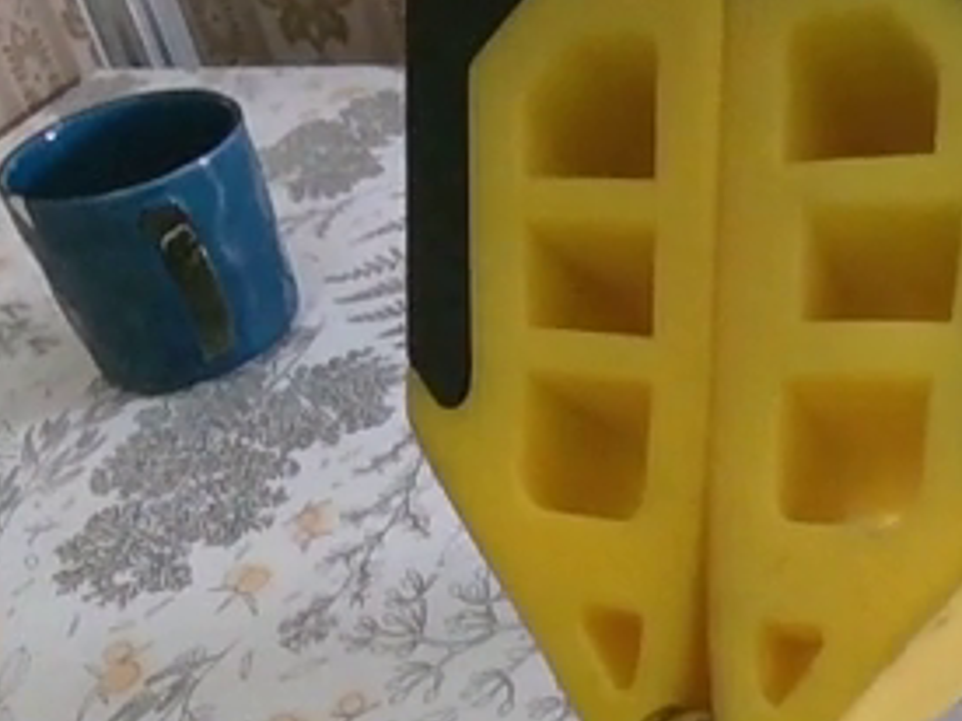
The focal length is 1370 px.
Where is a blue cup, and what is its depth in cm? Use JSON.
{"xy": [134, 201], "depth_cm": 45.8}
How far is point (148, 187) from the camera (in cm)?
45.8
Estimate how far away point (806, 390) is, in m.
0.095
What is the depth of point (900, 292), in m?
0.098
